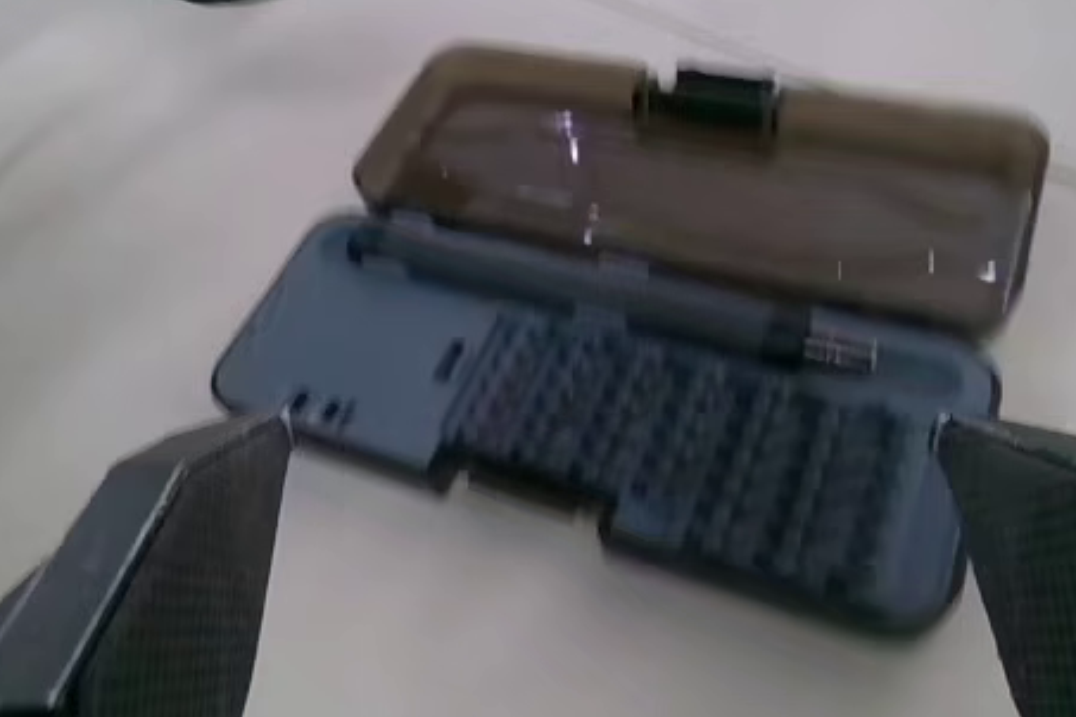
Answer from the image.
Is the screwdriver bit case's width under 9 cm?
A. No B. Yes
A. No
